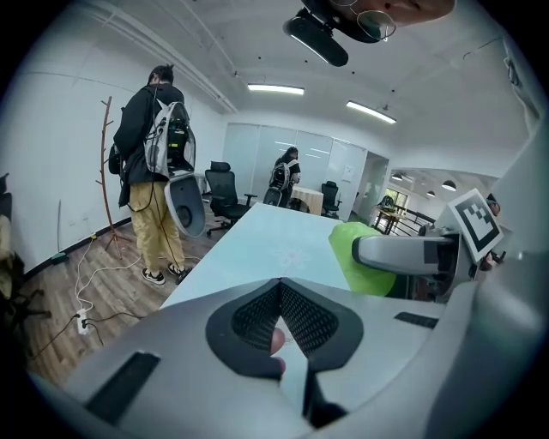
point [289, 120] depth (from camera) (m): 3.04
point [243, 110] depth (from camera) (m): 2.99
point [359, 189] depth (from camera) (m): 4.10
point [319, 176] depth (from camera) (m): 3.43
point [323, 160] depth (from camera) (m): 3.30
